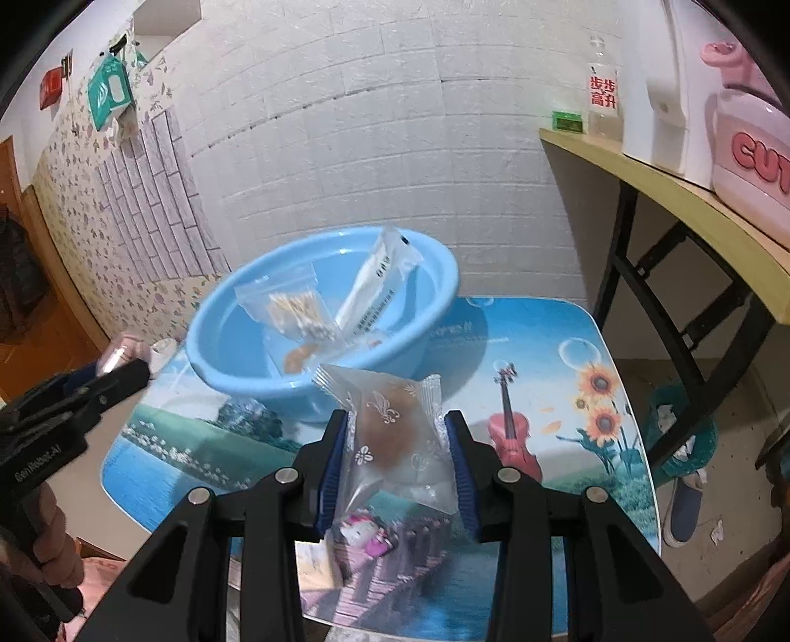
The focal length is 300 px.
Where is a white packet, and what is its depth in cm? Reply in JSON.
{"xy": [393, 257], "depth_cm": 28.8}
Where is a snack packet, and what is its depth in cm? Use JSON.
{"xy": [396, 451], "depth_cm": 10.5}
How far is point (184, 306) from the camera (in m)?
1.028
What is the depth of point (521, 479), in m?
0.069
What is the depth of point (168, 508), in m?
0.193
